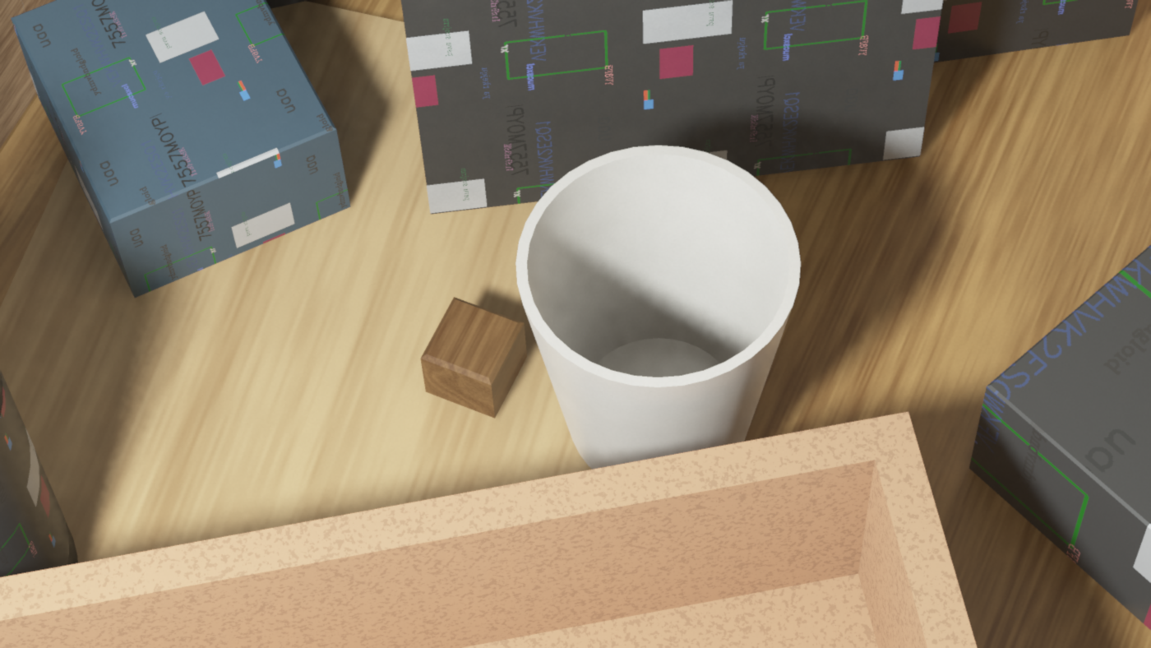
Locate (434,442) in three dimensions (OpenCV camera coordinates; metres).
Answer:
(-0.043, 0.036, 0.812)

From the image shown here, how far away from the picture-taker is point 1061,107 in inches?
34.28

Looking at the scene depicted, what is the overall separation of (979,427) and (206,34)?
26.9 centimetres

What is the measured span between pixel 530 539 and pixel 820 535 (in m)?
0.088

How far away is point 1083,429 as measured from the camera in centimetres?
75.1

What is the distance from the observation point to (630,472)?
0.723 m

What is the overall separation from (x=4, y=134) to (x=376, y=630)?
126.8 cm

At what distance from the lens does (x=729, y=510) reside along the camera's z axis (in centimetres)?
73.2

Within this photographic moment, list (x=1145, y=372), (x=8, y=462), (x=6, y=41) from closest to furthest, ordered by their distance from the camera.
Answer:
1. (x=8, y=462)
2. (x=1145, y=372)
3. (x=6, y=41)

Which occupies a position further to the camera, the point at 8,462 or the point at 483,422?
the point at 483,422

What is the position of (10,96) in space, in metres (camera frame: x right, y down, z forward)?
(-0.416, -0.167, 1.967)

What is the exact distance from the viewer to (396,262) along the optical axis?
845 mm

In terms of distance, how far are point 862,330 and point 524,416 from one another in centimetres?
10.9

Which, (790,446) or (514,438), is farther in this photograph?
(514,438)

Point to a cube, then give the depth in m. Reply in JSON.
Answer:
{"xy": [473, 357], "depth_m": 0.799}

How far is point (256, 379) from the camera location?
2.705 feet

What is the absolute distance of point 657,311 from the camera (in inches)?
32.01

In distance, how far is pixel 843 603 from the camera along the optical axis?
30.71 inches
